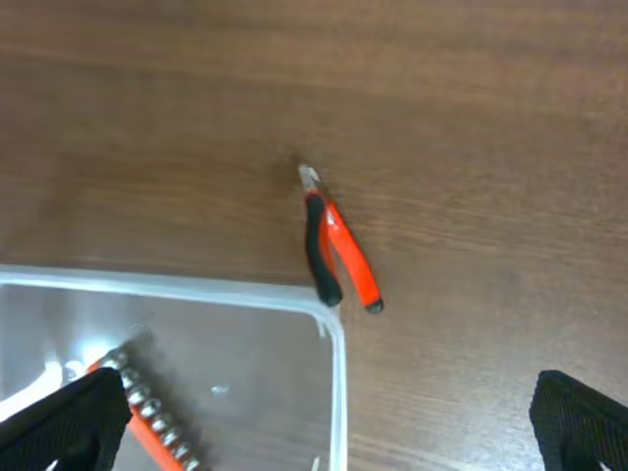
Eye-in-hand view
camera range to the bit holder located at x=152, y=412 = 31.1 cm.
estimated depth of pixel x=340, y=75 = 28.8 cm.
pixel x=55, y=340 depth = 33.4 cm.
